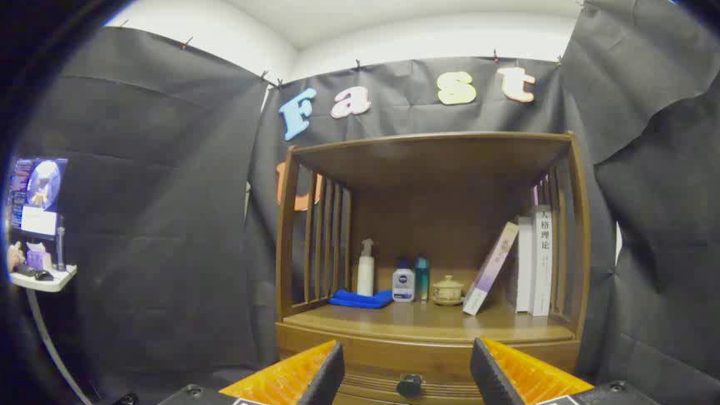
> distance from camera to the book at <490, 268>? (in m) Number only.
0.502
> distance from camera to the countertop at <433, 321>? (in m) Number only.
0.467
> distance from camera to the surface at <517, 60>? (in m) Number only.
1.108
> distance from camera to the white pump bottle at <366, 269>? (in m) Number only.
0.738
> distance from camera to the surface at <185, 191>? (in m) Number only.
1.021
